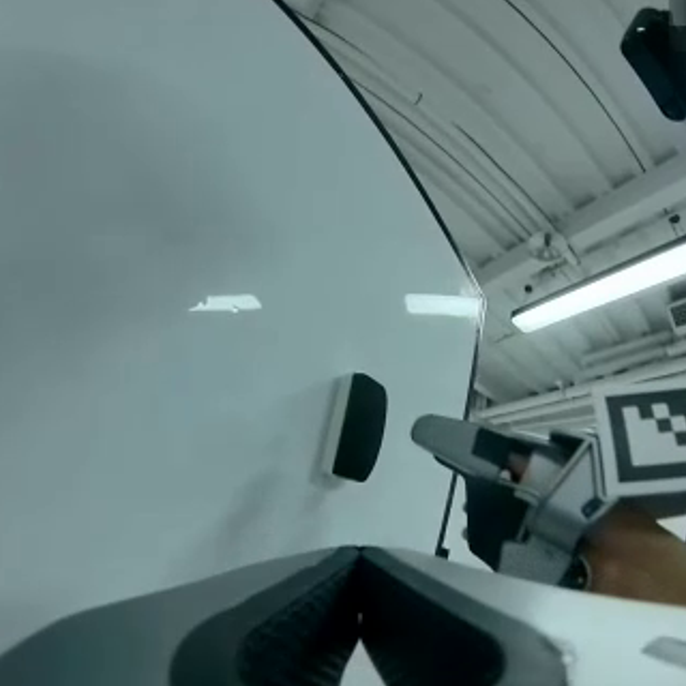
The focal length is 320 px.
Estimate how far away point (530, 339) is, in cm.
239.1
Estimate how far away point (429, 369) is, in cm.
49.4
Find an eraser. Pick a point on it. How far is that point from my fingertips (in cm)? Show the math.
Where the fingertips would meet: at (387, 541), depth ≈ 11.0 cm
Eraser: at (359, 427), depth ≈ 33.5 cm
Forward = object depth - fingertip depth = 33.5 - 11.0 = 22.5 cm
Right of the fingertips ≈ -1.5 cm
Down from the fingertips ≈ -1.7 cm
Straight-line distance = √(forward² + right² + down²) = √(22.5² + (-1.5)² + (-1.7)²) = 22.6 cm
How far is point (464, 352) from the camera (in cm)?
60.0
